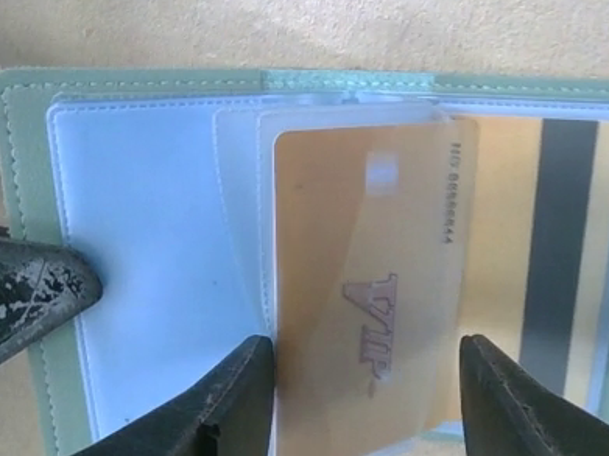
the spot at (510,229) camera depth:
16.8 cm
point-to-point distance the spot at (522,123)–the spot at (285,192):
6.4 cm
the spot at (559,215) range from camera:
16.4 cm
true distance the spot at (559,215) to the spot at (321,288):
6.4 cm
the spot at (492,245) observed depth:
17.0 cm
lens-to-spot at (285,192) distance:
13.5 cm
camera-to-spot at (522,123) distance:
16.0 cm
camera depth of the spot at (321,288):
14.5 cm
